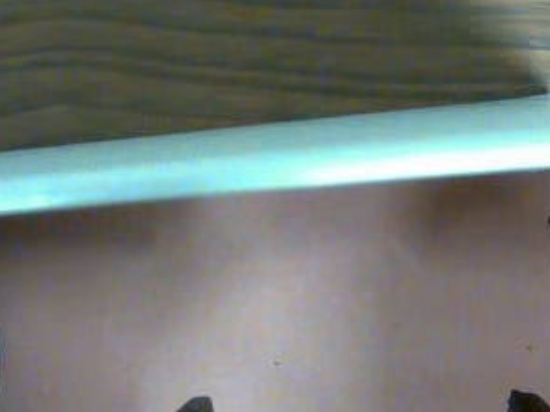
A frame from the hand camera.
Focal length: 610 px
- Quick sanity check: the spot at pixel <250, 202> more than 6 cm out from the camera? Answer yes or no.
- Yes
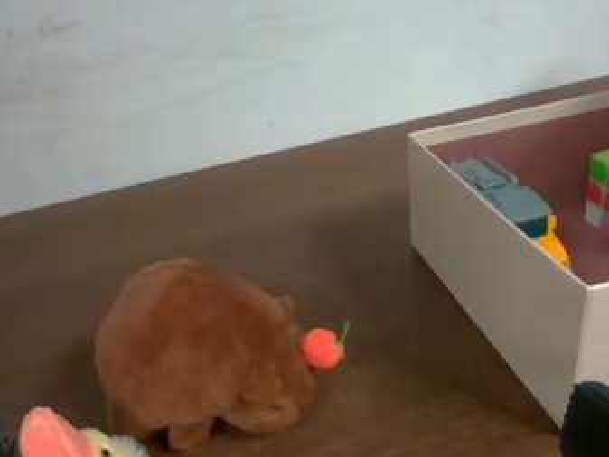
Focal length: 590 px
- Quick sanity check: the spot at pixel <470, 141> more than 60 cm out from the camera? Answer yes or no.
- No
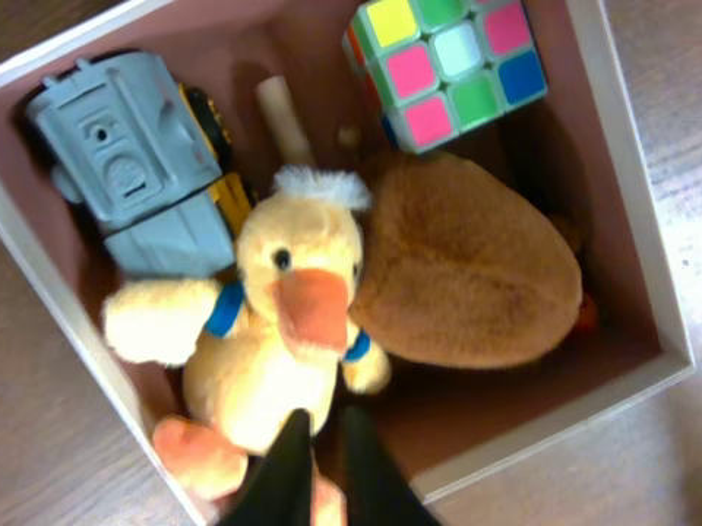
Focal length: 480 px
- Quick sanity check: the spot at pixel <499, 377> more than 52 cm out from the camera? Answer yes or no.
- No
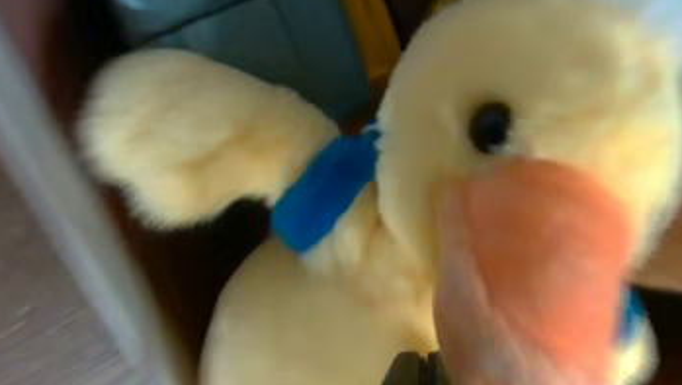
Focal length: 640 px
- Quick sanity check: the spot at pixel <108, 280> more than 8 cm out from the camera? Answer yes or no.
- Yes
